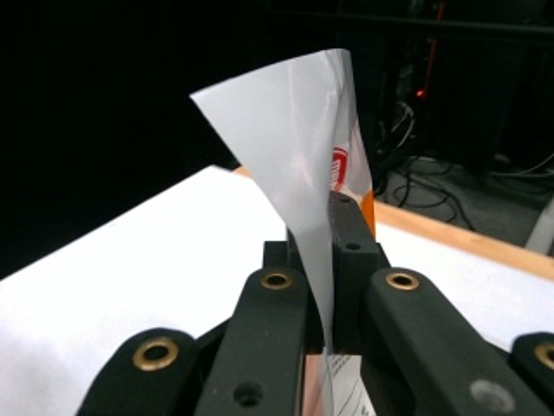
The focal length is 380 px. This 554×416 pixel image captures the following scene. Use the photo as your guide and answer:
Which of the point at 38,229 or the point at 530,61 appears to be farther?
the point at 530,61

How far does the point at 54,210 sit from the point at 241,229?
0.681 meters

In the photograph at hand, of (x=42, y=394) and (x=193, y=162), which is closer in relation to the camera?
(x=42, y=394)

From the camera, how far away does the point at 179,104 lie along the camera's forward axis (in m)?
1.137

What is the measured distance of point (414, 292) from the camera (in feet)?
0.221

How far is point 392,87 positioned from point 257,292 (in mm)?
1738

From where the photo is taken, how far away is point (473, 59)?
144.2 centimetres

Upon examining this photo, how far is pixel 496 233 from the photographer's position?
53.91 inches

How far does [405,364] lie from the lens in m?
0.056

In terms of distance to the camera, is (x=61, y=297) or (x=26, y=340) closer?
(x=26, y=340)

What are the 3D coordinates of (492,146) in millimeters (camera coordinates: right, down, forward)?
(793, -226, 1359)

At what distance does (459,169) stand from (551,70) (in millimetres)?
520

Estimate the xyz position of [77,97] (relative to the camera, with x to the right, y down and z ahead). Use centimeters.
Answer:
(-46.0, -25.3, 87.2)

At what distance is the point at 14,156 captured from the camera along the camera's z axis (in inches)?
31.15

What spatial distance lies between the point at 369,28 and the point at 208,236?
0.867 metres

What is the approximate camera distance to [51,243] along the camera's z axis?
0.897 m

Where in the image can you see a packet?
[307,148]

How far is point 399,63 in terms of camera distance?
1.644m
